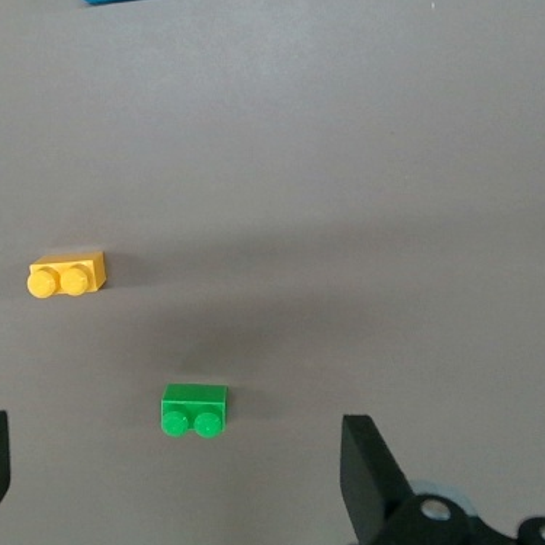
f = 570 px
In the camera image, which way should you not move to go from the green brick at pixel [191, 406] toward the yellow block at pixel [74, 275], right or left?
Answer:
Right
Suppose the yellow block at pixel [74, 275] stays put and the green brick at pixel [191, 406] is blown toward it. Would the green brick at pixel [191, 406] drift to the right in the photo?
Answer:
No
